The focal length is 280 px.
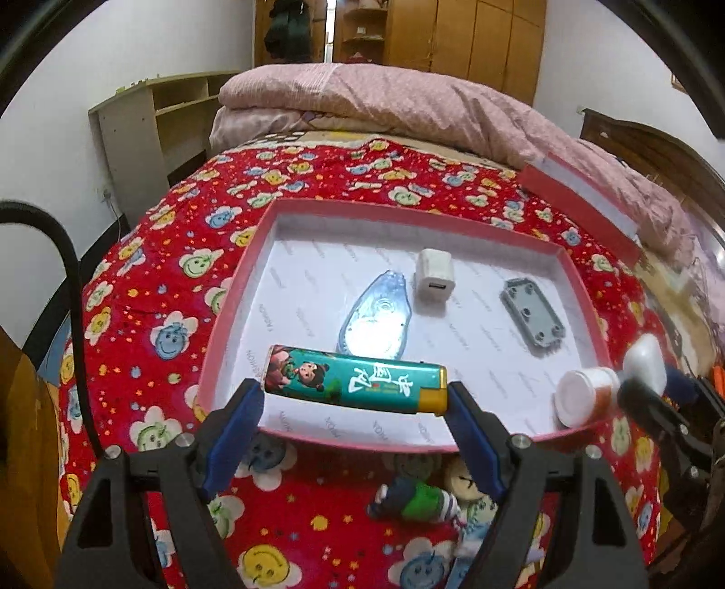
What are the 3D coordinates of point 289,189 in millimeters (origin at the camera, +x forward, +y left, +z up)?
(305, 73, 145)

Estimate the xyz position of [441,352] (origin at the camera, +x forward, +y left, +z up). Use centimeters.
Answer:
(17.7, -6.1, -2.8)

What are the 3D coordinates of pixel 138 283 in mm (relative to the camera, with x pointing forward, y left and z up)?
(190, 185, 23)

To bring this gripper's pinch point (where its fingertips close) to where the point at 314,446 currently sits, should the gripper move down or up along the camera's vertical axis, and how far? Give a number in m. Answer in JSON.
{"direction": "down", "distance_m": 0.041}

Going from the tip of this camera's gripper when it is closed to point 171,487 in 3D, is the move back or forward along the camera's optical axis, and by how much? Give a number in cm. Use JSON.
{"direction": "back", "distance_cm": 8.2}

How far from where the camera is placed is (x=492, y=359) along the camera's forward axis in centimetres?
17.6

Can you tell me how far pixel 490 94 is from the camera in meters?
0.583

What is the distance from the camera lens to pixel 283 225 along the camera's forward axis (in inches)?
8.79

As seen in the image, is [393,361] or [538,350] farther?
[538,350]

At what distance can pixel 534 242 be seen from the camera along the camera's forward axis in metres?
0.217

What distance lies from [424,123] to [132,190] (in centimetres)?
131.1

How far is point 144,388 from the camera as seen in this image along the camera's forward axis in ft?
0.472

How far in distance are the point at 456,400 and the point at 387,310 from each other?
90 millimetres

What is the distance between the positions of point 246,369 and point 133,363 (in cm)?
9.2

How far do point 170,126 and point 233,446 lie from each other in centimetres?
160.6

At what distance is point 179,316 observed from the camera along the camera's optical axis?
0.176 metres

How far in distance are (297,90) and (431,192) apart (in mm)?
520

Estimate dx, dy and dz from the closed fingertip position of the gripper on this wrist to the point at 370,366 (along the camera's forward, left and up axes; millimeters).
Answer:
(-17, -9, 12)

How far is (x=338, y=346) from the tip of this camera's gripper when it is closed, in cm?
4.4

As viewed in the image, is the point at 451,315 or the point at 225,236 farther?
the point at 225,236

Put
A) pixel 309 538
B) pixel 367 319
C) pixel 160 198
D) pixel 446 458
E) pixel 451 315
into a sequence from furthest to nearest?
pixel 160 198 > pixel 451 315 > pixel 367 319 > pixel 446 458 > pixel 309 538

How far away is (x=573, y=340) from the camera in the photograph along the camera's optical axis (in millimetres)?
190

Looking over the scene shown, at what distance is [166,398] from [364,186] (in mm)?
303

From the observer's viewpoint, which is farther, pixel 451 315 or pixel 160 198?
pixel 160 198

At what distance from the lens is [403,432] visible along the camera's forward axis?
147mm

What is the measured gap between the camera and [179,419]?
13.8 cm

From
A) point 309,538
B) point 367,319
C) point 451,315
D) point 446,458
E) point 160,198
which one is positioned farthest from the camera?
point 160,198
